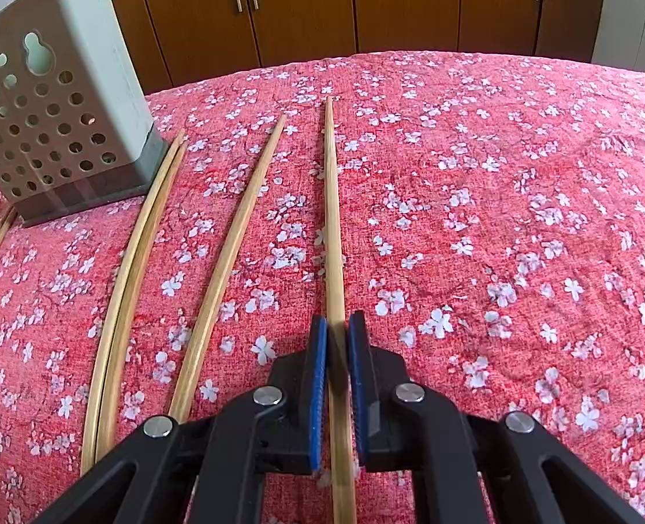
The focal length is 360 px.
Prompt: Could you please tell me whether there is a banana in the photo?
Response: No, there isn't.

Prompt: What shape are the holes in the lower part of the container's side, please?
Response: The holes are round.

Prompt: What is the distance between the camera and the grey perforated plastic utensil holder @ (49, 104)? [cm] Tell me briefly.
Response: Close to 13.6 centimeters.

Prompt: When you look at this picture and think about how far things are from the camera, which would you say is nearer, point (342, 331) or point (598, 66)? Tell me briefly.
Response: Point (342, 331), by the look of it.

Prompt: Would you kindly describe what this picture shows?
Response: A black gripper with blue inner pads is positioned around one of several wooden chopsticks on a red cloth with white flowers, with a grey perforated container at the upper left and brown cabinets behind.

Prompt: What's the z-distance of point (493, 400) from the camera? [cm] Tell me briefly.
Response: Maybe 10.5 centimeters.

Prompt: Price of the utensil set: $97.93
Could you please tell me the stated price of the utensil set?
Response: The stated price of the utensil set is $97.93.

